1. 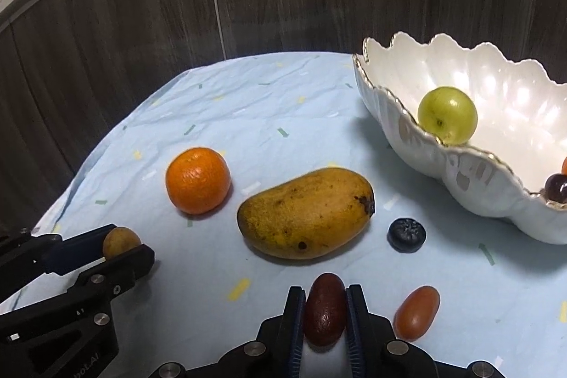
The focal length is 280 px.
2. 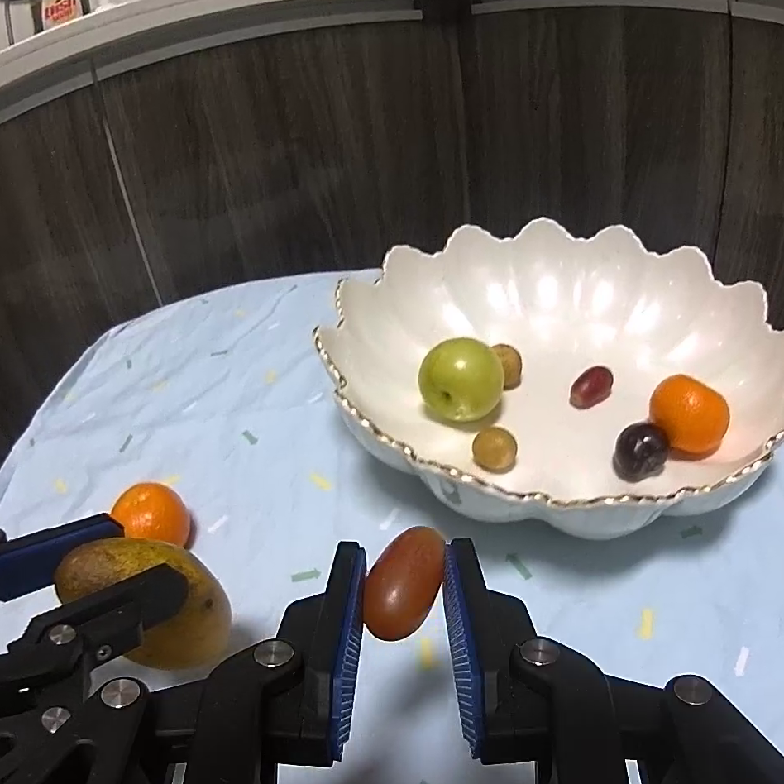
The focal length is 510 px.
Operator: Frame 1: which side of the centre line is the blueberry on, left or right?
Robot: right
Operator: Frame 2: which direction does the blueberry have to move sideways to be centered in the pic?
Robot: left
